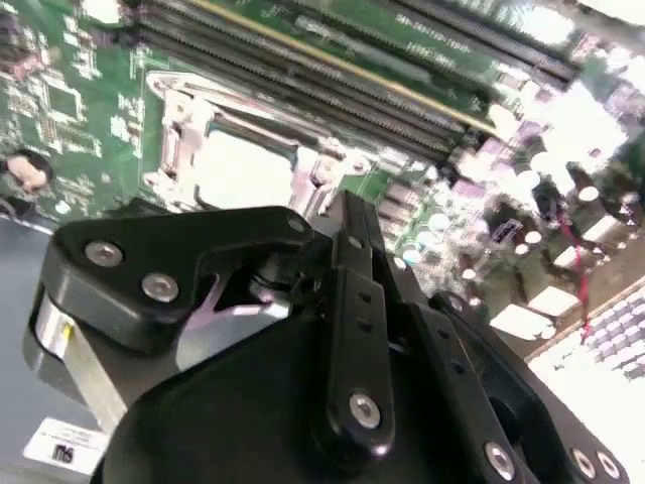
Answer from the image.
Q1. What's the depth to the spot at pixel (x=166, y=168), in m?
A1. It's about 0.20 metres away.

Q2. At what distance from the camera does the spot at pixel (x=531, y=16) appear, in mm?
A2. It's 134 millimetres away.

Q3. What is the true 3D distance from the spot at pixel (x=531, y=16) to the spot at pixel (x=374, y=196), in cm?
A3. Straight line: 9 centimetres.

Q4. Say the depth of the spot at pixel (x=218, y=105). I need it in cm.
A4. Approximately 17 centimetres.

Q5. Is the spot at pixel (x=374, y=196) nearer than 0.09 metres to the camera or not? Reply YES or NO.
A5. NO.

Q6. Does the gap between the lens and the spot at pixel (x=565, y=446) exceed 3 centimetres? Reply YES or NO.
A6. YES.

